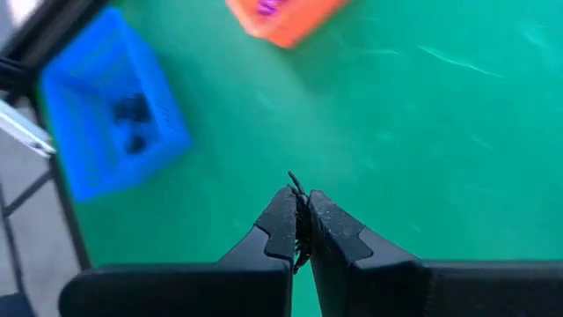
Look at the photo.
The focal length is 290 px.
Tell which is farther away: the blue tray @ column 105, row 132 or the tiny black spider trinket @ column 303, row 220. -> The blue tray
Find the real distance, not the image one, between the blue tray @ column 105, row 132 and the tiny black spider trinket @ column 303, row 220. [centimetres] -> About 29.8 cm
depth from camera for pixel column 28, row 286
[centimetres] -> About 143.6 cm
